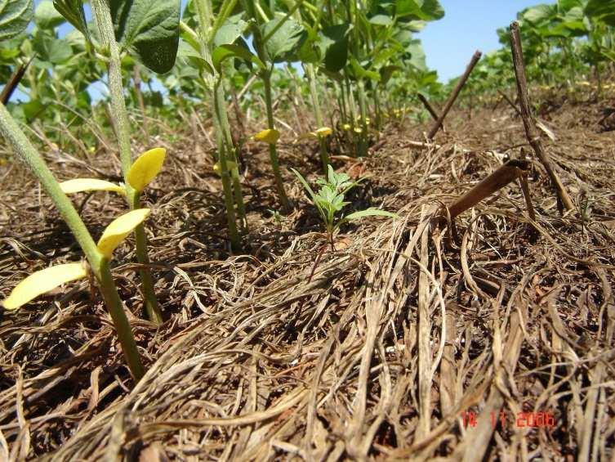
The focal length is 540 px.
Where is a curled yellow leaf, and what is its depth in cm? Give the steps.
Position in the image: (89, 186)
Endpoints: (60, 185), (122, 186)
Size in pixels = √((122 − 60)² + (186 − 185)²) = 62 px
True size ≈ 2.6 cm
Depth = focal length × true size / size in pixels = 540 × 2.6 / 62 = 22.6 cm
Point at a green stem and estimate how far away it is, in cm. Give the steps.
Position in the image: (225, 168)
Endpoints: (218, 78), (234, 250)
Size in pixels = √((234 − 218)² + (250 − 78)²) = 173 px
True size ≈ 10.6 cm
Depth = focal length × true size / size in pixels = 540 × 10.6 / 173 = 33.1 cm
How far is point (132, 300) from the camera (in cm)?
29.0
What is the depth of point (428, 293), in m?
0.251
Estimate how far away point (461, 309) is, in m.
0.253
